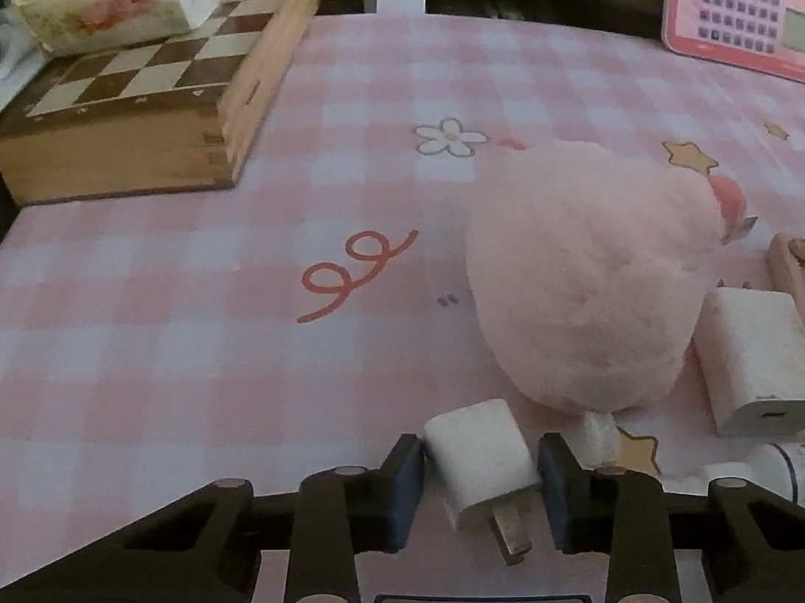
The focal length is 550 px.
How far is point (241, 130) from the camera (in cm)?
24.1
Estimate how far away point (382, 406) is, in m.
0.180
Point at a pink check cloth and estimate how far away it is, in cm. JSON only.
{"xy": [136, 322], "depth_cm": 18.8}
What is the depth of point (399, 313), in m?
0.205
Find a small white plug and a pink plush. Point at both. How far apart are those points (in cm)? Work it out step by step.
Small white plug: pixel (483, 464), depth ≈ 13.6 cm
Pink plush: pixel (585, 284), depth ≈ 13.9 cm
Difference in the image plane ≈ 5.3 cm
Depth difference = 13.9 - 13.6 = 0.3 cm
Distance = √(difference in the image plane² + depth difference²) = √(5.3² + 0.3²) = 5.3 cm
